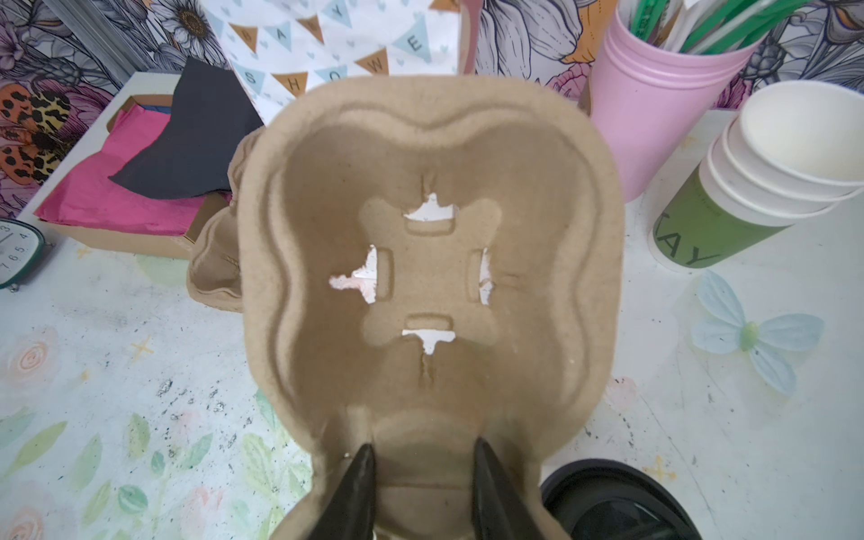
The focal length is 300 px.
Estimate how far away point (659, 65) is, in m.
0.227
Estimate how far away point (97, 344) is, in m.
0.352
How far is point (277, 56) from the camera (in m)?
0.141
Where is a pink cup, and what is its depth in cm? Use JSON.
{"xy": [655, 88], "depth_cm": 23.8}
